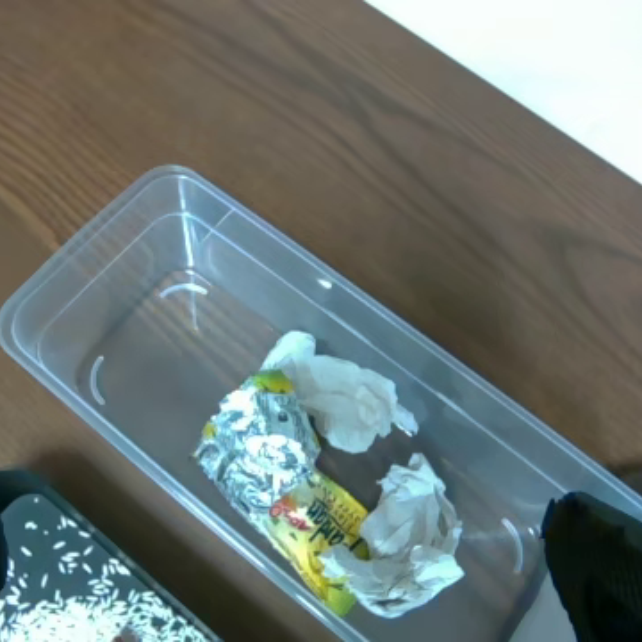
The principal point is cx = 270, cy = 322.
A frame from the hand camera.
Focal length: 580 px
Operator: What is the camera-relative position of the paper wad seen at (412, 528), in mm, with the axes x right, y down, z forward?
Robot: (77, 113, 318)
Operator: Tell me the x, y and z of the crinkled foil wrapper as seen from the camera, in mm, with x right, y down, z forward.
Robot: (-8, 71, 315)
